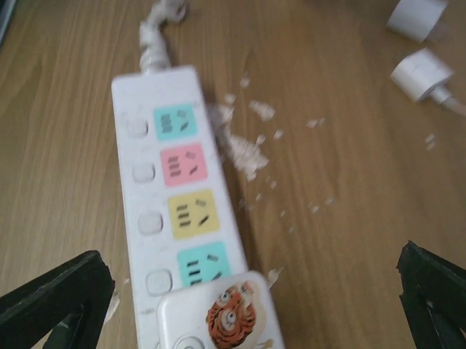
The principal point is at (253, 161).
Prompt: Output the position of the white tiger-print adapter minus the position of the fingertips, along camera axes x right, y down, z forward, in cm.
Response: [-1.5, 4.0, 5.2]

Prompt: Could you work out the 3D offset from the gripper's fingertips to the socket? Three numbers please, in cm, along the camera axes: x right, y down, z forward.
Response: [-7.3, -2.7, 14.8]

